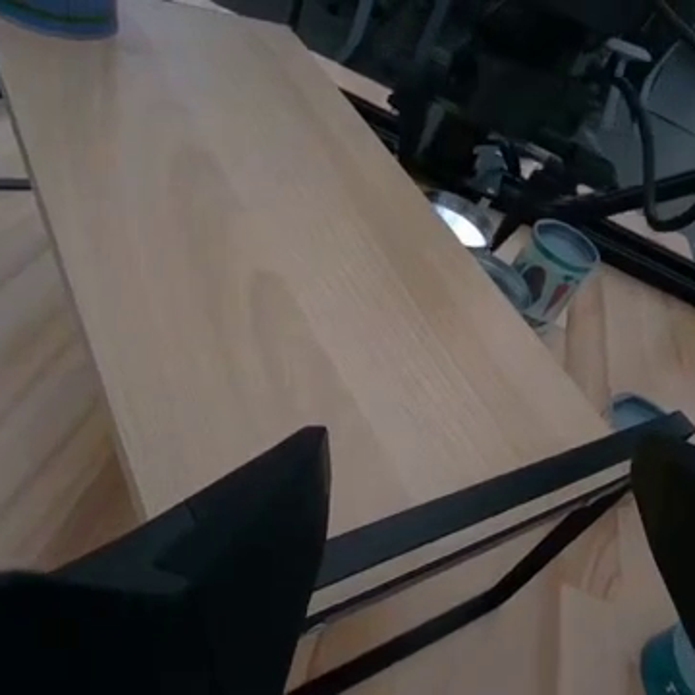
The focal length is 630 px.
Is the gripper more to the left than the silvery-topped can at <556, 261> is? -> yes
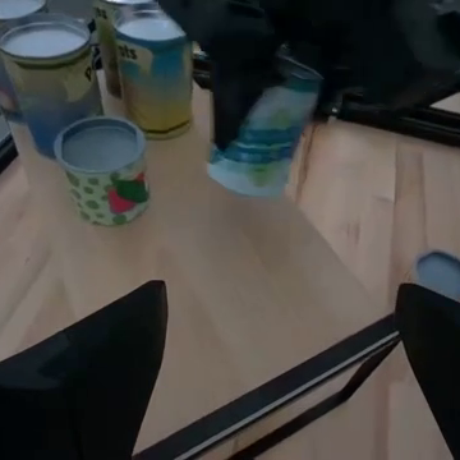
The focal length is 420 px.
Is the gripper more to the left than the white-topped can at <155, 61> is? -> no
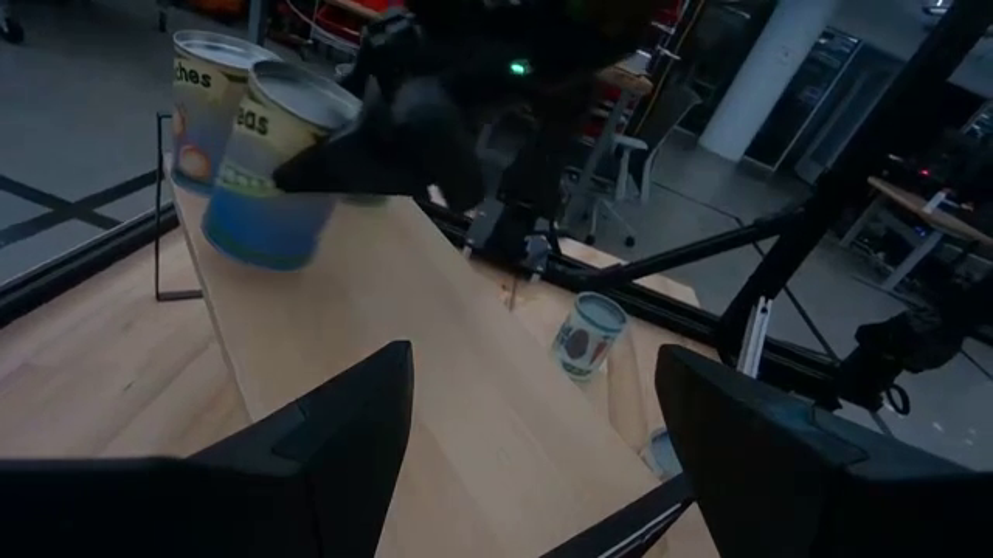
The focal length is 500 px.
Is the gripper more to the left than the can at <264, 222> is? -> no
